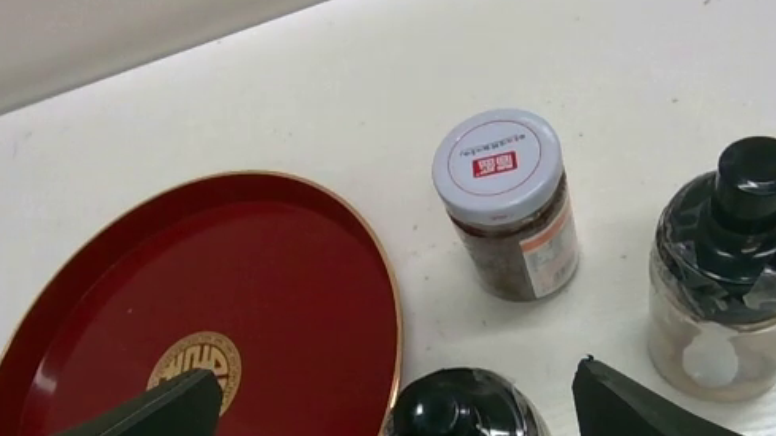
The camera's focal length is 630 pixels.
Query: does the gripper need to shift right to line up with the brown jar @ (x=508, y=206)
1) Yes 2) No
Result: 1)
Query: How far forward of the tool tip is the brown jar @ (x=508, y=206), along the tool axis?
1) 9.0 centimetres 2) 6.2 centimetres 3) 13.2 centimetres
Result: 3)
